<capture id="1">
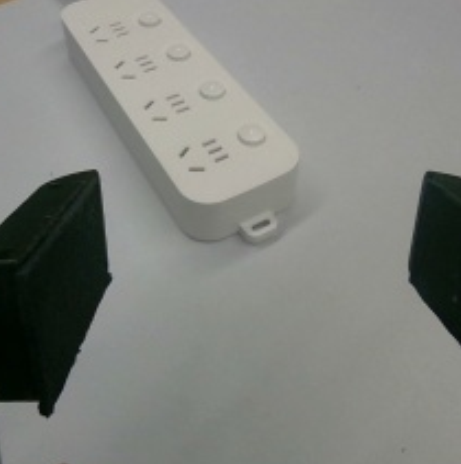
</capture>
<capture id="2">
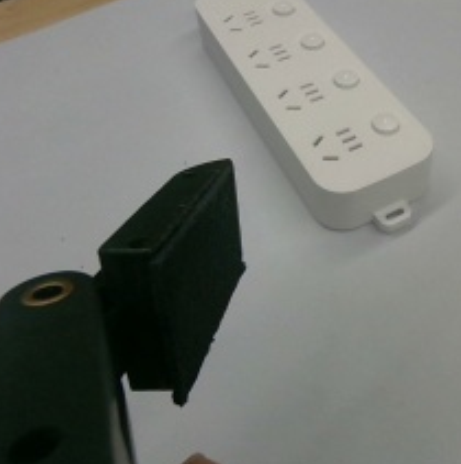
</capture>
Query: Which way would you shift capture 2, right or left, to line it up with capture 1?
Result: Left
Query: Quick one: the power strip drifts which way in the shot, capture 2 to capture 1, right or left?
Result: Left
